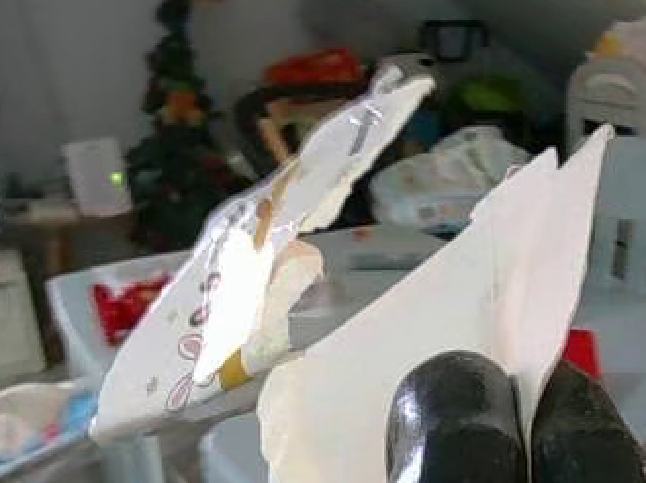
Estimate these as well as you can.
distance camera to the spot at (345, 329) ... 14.9 cm
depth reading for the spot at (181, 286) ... 20.3 cm
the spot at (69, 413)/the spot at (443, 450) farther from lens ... the spot at (69, 413)
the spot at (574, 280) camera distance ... 9.6 cm
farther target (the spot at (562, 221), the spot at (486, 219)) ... the spot at (486, 219)
